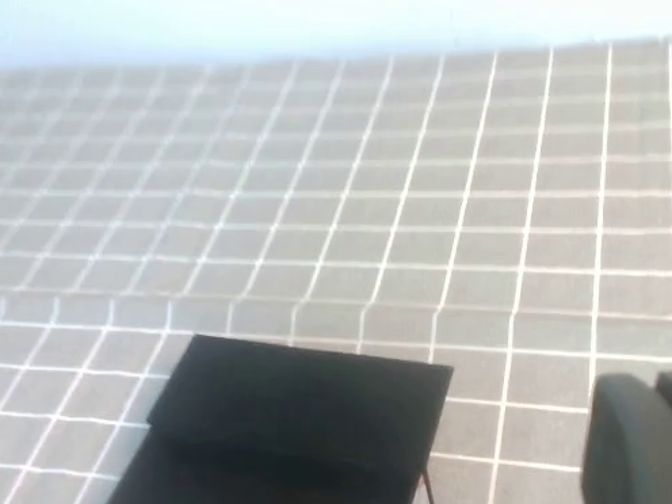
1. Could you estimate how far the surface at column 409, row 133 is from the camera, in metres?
0.703 metres
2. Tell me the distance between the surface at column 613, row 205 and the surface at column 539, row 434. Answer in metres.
0.204 metres
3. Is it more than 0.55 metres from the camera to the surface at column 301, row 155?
Yes
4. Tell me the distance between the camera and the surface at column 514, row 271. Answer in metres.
0.558 metres
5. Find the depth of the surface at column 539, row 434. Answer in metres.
0.461 metres
